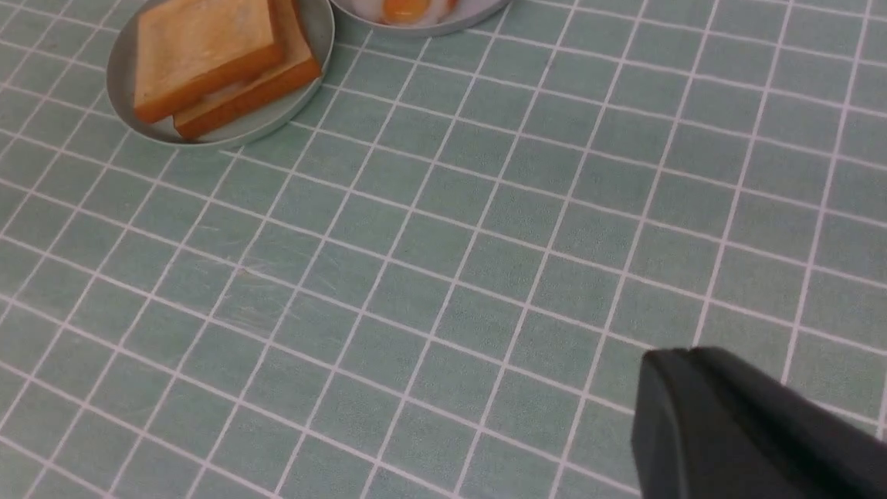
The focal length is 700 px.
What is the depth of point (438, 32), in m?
0.54
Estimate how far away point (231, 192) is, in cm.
50.8
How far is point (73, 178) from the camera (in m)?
0.54
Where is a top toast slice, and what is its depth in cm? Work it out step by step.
Position in the image: (209, 44)
Edges: (136, 78), (275, 4)
Span in the image = sqrt((275 - 136)^2 + (78 - 4)^2) = 157 px
Actual span ≈ 11.3 cm
Depth = focal length * actual span / span in the image = 700 * 11.3 / 157 = 50.4 cm
